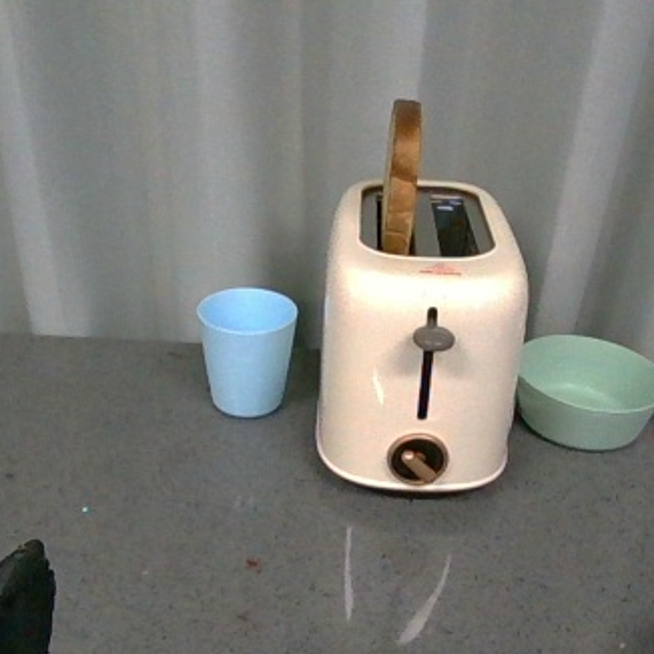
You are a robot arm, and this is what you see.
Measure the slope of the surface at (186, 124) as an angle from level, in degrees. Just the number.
87
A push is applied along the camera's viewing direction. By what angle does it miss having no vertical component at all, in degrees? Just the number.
25
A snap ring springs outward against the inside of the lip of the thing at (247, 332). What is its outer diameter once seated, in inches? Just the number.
2.9
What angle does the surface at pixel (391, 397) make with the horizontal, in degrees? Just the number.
89
